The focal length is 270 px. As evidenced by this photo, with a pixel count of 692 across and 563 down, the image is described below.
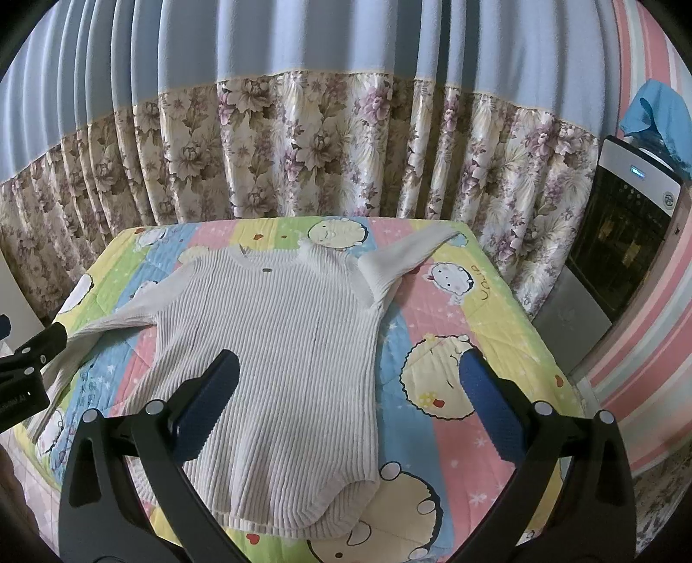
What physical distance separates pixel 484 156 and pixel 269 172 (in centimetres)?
71.4

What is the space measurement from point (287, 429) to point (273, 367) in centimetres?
9.2

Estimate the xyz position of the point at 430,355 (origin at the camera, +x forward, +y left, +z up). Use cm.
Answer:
(37.1, -12.6, -11.6)

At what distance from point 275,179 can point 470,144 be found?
0.662m

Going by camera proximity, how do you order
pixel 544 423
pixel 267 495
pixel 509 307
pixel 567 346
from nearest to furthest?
pixel 544 423
pixel 267 495
pixel 509 307
pixel 567 346

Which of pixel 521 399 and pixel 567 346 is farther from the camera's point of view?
pixel 567 346

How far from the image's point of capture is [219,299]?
0.429m

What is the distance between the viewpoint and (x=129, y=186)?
0.711 meters

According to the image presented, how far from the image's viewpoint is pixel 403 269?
49.4 cm

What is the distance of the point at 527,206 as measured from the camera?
0.676m

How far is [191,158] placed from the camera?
28.24 inches

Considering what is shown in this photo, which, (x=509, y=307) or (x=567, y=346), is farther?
(x=567, y=346)

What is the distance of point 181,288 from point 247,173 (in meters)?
0.507

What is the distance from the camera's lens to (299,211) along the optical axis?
83.1 cm

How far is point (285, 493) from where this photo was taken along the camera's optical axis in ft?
0.674

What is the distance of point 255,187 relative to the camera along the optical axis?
33.38 inches

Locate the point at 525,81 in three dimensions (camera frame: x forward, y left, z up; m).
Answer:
(0.519, -0.561, 0.613)
